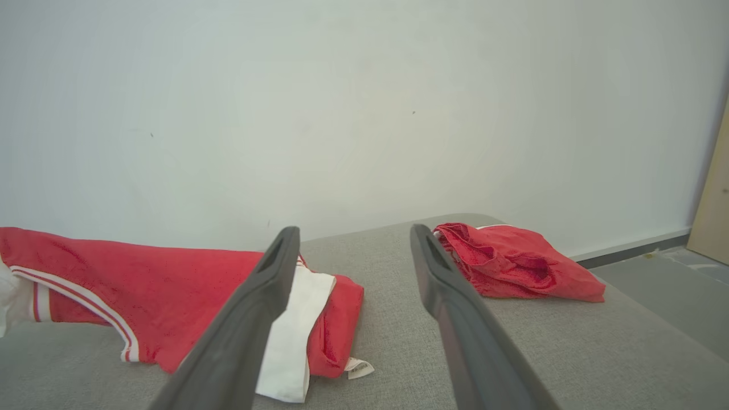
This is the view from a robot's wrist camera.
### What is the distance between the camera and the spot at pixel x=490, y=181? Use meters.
0.710 m

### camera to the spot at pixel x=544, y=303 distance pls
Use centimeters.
30.0 cm

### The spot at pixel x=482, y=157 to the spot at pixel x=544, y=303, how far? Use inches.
18.5 in

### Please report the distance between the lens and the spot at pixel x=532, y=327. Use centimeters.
27.4 cm

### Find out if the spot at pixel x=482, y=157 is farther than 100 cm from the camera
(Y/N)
N

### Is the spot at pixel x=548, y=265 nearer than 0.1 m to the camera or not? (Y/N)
N

